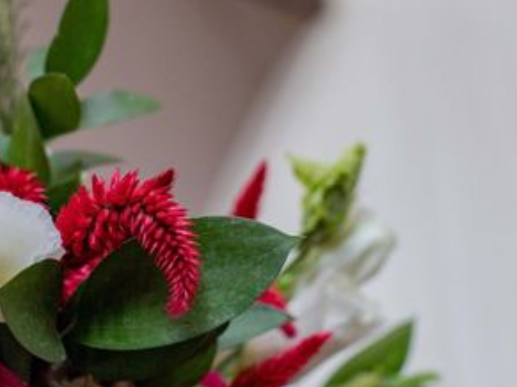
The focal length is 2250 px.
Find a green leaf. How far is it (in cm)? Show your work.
Position in the image: (144, 290)
Edges: (71, 334), (294, 242)
Apparent span = √((294 − 71)² + (334 − 242)²) = 241 px
Actual span ≈ 7.9 cm
Depth = focal length × actual span ÷ apparent span = 2250 × 7.9 ÷ 241 = 73.8 cm
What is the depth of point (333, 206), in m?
0.876
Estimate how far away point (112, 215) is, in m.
0.730
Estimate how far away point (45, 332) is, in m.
0.725
